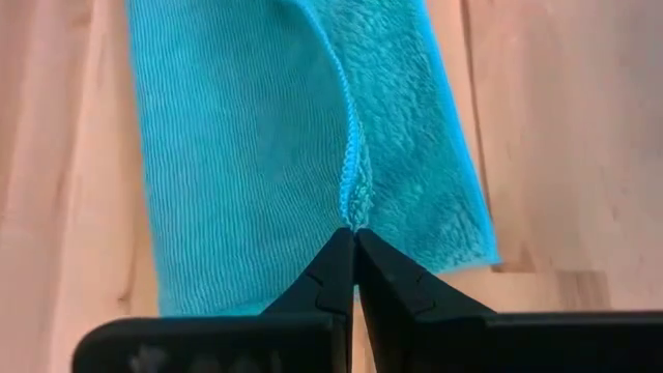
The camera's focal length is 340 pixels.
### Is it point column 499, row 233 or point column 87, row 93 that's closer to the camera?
point column 499, row 233

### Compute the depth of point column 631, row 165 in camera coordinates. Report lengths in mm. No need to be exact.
approximately 143 mm

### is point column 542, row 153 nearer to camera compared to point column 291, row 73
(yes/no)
yes

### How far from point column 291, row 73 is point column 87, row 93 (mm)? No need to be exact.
approximately 131 mm

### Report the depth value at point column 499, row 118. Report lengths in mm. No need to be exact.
approximately 156 mm

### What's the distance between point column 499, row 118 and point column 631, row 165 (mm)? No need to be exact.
approximately 56 mm

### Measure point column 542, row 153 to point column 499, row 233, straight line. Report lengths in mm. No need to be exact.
approximately 41 mm

